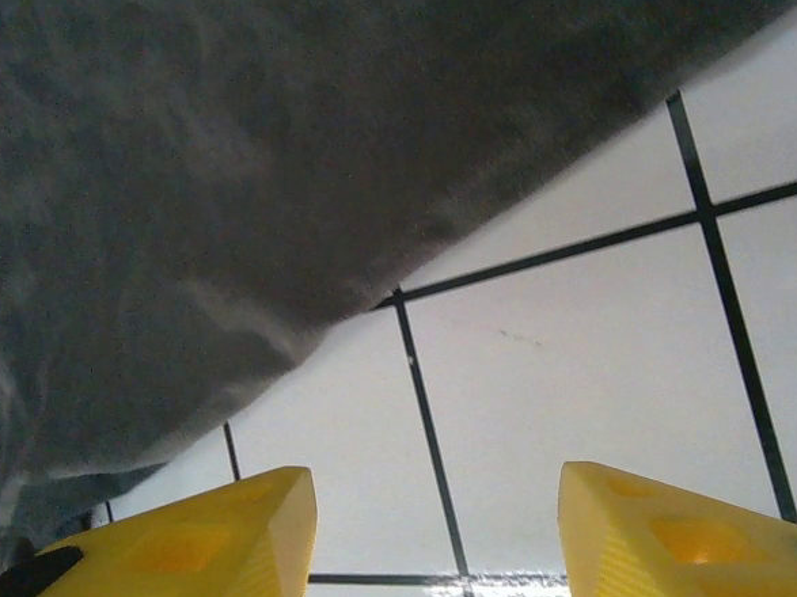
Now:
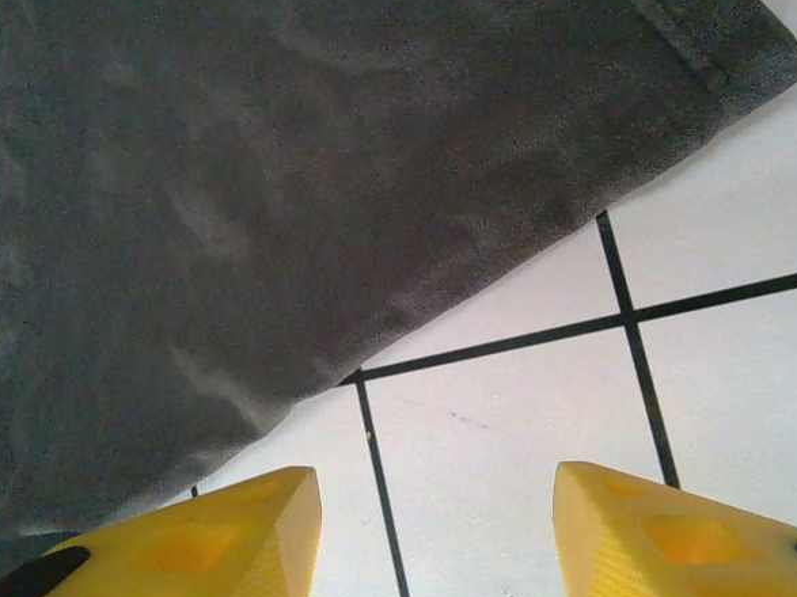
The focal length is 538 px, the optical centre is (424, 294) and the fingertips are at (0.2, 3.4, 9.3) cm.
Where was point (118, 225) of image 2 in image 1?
[135, 155]
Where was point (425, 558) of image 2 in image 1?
[474, 489]
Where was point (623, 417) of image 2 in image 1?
[700, 328]
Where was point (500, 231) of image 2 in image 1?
[555, 122]
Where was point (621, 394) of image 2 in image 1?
[697, 302]
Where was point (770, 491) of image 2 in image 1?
out of view
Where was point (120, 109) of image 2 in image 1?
[130, 29]
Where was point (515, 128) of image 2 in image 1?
[573, 2]
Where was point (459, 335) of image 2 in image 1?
[510, 244]
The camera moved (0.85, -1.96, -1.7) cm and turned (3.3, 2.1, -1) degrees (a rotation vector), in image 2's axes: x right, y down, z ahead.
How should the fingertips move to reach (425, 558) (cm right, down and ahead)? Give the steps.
In image 1: (474, 489)
Lens distortion: small
Corrected for the turn = (474, 489) rotated by (-3.3, -2.1, 1) degrees = (451, 525)
Parallax in y = 525 - 558 = -33 px
Pixels from centre = 525 - 294 = 231 px
Depth = (focal length × move down - pixels from centre × move ahead) / parallax = (538 × (-1.96) - 231 × (-1.7)) / (-33) = (-1054.48 - (-392.7)) / (-33) = -661.78 / (-33) = 20.1 cm
Right of the camera = (x - centre x) × depth / focal length = (425 - 424) × 20.1 / 538 = 0.0 cm
Down from the camera = (y - centre y) × depth / focal length = (558 - 294) × 20.1 / 538 = 9.9 cm
Offset = (right, down, depth) - fingertips = (0.0, 9.9, 20.1) - (0.2, 3.4, 9.3) = (-0.2, 6.5, 10.8) cm
Between the fingers? no
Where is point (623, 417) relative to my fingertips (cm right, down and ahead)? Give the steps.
In image 1: (700, 328)
Lens distortion: small
Corrected for the turn = (700, 328) rotated by (-3.3, -2.1, 1) degrees = (676, 363)
Parallax in y = 363 - 417 = -54 px
Pixels from centre = 363 - 294 = 69 px
Depth = (focal length × move down - pixels from centre × move ahead) / parallax = (538 × (-1.96) - 69 × (-1.7)) / (-54) = (-1054.48 - (-117.3)) / (-54) = -937.18 / (-54) = 17.4 cm
Right of the camera = (x - centre x) × depth / focal length = (623 - 424) × 17.4 / 538 = 6.4 cm
Down from the camera = (y - centre y) × depth / focal length = (417 - 294) × 17.4 / 538 = 4.0 cm
Offset = (right, down, depth) - fingertips = (6.4, 4.0, 17.4) - (0.2, 3.4, 9.3) = (6.2, 0.6, 8.1) cm
Between the fingers? no
